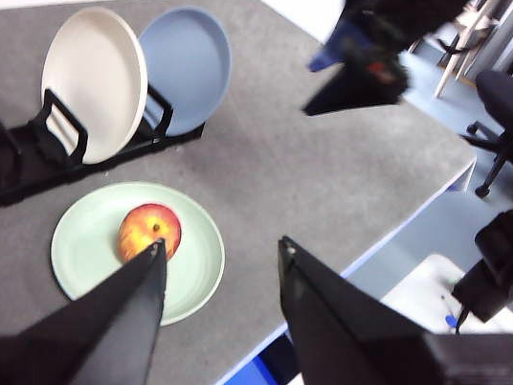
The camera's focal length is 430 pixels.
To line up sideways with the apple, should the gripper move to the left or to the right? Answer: Left.
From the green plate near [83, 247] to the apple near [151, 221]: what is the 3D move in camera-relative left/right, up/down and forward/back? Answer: Right: 8.3 cm, then up: 3.2 cm, then back: 1.5 cm.
